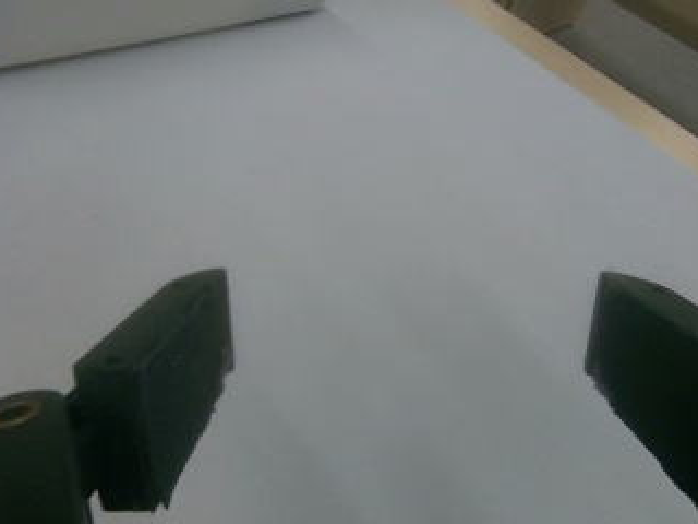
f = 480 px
### How much distance separates the camera from the surface at (230, 88)?
Maybe 300 mm.

### how far behind the surface at (86, 79), depth-wise, is the surface at (515, 110)?
by 54 mm

### Is the surface at (46, 378) or the surface at (53, 81) the nearer one?
The surface at (46, 378), it seems.

